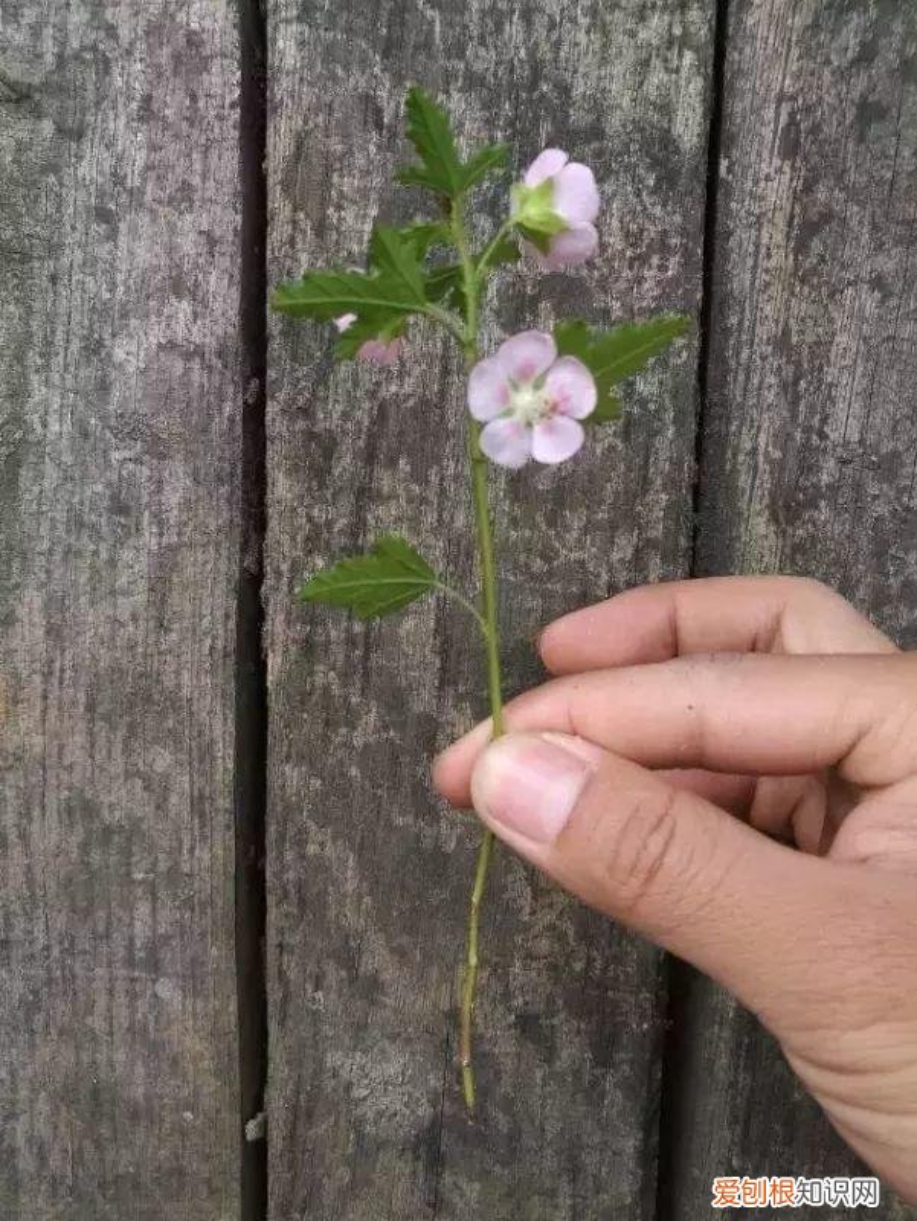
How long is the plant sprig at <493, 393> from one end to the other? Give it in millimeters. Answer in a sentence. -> Based on the photo, the length of the plant sprig at <493, 393> is estimated at 159 millimeters.
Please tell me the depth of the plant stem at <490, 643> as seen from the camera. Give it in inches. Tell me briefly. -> The depth of the plant stem at <490, 643> is 10.3 inches.
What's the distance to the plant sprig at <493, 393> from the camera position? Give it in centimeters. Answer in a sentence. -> The estimated depth of the plant sprig at <493, 393> from the camera is 24.2 centimeters.
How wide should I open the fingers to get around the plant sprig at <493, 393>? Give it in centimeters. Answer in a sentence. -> The true width of the plant sprig at <493, 393> is 6.8 centimeters.
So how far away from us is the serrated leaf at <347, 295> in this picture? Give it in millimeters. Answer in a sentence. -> The camera is separated from the serrated leaf at <347, 295> by 236 millimeters.
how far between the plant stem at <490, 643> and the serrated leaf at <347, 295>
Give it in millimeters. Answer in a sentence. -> The direct distance between the plant stem at <490, 643> and the serrated leaf at <347, 295> works out to 66 millimeters.
